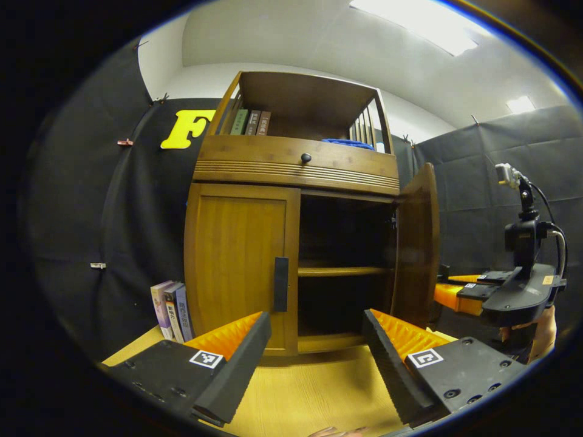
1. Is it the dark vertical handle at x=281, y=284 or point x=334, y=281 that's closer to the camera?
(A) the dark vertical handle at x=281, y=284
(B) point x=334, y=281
A
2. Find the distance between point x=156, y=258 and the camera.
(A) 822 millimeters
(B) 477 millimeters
A
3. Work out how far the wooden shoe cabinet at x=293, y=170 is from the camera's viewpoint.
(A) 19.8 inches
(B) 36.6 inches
A
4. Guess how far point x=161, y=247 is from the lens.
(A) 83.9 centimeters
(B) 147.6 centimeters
A
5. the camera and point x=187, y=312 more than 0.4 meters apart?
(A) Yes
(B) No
A
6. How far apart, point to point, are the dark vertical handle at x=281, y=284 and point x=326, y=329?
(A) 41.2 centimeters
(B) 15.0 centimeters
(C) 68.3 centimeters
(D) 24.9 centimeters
A
